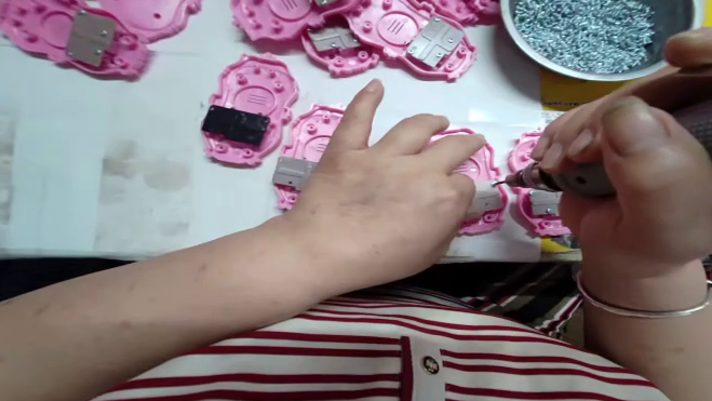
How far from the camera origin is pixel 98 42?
25.8cm

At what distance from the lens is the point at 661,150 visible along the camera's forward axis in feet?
0.250

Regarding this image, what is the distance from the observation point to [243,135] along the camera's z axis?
0.248m

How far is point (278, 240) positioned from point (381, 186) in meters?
0.056

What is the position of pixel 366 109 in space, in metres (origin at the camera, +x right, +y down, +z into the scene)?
(0.007, -0.060, 0.180)

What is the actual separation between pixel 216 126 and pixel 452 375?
24.1 centimetres

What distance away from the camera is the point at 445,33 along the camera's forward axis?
23.5 centimetres

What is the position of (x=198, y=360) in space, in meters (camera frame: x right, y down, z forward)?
(-0.062, 0.086, 0.150)

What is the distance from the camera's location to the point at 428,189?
15.6 cm

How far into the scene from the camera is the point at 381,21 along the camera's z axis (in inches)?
9.66

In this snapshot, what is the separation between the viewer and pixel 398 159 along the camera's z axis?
0.165m

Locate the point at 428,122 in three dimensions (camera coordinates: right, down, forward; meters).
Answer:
(0.038, -0.052, 0.176)

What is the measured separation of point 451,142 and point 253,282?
0.128 metres

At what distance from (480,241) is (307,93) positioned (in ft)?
0.590

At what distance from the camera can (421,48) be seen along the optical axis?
0.236 metres

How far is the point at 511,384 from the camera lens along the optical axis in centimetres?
15.7
